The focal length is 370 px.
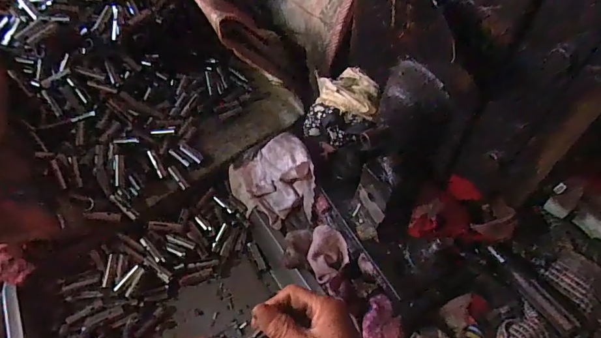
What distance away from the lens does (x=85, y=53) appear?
475mm

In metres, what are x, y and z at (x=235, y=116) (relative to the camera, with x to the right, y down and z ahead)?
(-0.091, -0.073, 0.524)

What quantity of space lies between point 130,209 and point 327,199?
0.737 feet

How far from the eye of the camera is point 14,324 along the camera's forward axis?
0.365 meters

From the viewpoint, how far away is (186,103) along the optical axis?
0.521 m

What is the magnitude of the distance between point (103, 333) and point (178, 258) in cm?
10.3

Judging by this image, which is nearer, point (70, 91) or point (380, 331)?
point (380, 331)

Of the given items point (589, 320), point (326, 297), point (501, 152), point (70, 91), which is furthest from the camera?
point (70, 91)

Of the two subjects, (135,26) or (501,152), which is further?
(135,26)

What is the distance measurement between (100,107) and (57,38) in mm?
99

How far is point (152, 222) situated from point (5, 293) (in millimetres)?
153

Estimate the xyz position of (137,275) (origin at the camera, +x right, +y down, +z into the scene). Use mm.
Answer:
(-183, 119, 419)

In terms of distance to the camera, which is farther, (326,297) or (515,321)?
(515,321)

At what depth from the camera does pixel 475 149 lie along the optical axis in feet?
0.873

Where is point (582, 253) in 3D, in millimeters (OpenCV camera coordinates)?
(301, 90, 400)

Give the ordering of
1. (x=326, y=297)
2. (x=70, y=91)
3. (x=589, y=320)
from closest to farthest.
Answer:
(x=326, y=297) → (x=589, y=320) → (x=70, y=91)

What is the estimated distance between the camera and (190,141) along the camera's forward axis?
19.16 inches

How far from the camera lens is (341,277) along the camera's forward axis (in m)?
0.396

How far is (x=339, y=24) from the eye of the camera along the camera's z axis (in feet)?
1.315

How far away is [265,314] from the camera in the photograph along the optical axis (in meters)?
0.307

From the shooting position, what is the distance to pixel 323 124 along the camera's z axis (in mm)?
395

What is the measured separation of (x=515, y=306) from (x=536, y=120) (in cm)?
25.6

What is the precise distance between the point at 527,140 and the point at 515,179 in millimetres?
32
